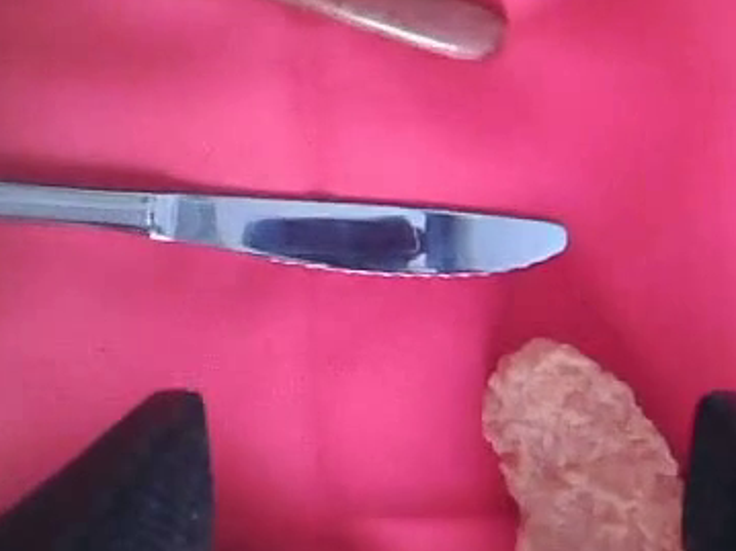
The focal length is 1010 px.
Along the gripper's pointing direction, how far is the fingertip plane from the metal knife, in mm? A rough figure will do.
Still 128mm.
What's the left-right separation from the fingertips to the metal knife, in mm? A rough figure will do.
It's 27mm to the left.
